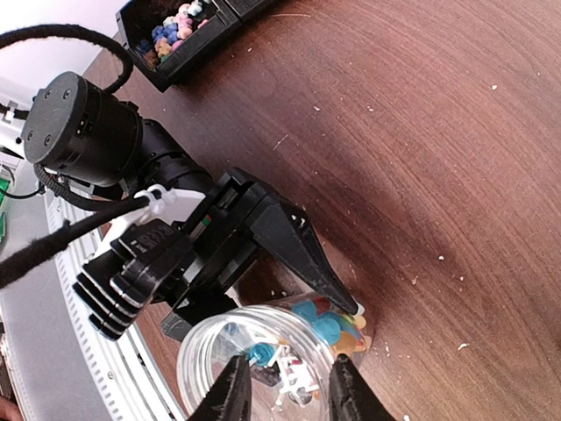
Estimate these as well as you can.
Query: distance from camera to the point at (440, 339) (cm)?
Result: approx. 17.6 centimetres
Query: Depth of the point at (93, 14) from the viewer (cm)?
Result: approx. 43.9 centimetres
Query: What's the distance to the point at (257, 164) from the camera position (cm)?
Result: approx. 26.2 centimetres
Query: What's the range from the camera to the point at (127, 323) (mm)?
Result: approx. 81 millimetres
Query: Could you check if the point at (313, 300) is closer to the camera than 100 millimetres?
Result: nope
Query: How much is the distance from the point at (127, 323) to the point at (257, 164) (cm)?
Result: approx. 19.8 centimetres
